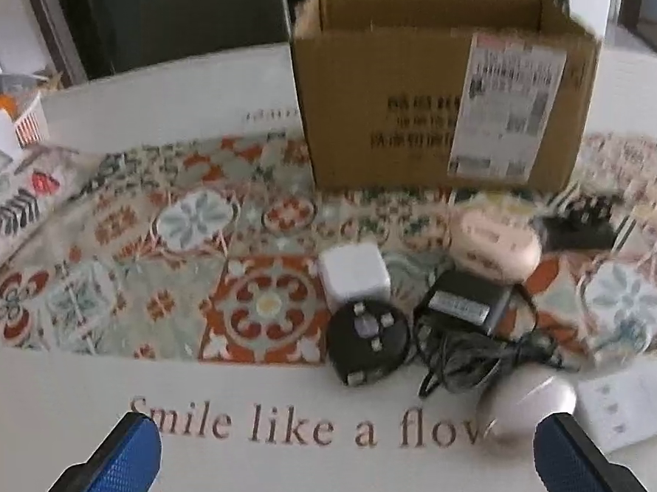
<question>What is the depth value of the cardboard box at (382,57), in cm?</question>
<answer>That's 29.7 centimeters.</answer>
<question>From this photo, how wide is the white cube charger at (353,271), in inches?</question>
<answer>About 1.8 inches.</answer>
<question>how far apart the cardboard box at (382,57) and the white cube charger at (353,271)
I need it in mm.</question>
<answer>Estimated: 156 millimeters.</answer>
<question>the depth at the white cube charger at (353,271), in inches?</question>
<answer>That's 12.3 inches.</answer>
